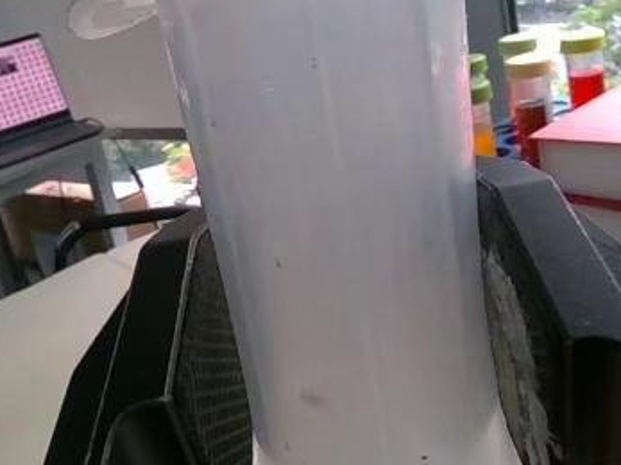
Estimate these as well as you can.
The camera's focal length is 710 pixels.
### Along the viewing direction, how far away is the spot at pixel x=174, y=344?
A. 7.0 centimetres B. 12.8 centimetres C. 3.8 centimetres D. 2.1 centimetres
A

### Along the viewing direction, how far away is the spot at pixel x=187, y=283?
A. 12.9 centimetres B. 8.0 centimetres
B

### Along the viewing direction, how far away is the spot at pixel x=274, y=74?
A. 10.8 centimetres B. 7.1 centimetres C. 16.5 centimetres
B

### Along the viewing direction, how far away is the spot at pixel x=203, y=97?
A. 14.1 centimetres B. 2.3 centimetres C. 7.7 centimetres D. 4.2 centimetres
C

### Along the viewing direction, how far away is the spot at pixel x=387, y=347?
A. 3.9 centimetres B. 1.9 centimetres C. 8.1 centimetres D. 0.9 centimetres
C

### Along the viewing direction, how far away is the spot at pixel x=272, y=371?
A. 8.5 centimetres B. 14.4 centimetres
A

